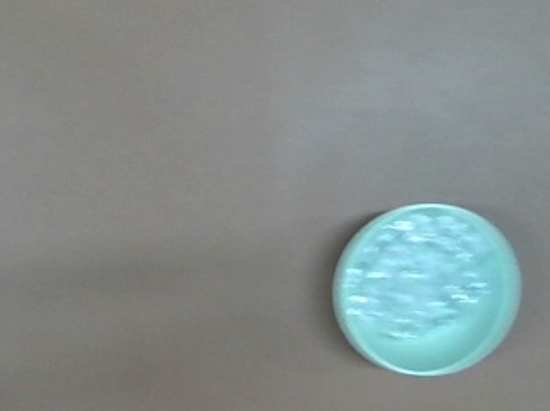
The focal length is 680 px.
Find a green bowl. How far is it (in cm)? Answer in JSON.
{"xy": [427, 278], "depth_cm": 54.6}
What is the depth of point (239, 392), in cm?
59.4
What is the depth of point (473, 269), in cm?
54.0
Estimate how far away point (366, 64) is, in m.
0.545
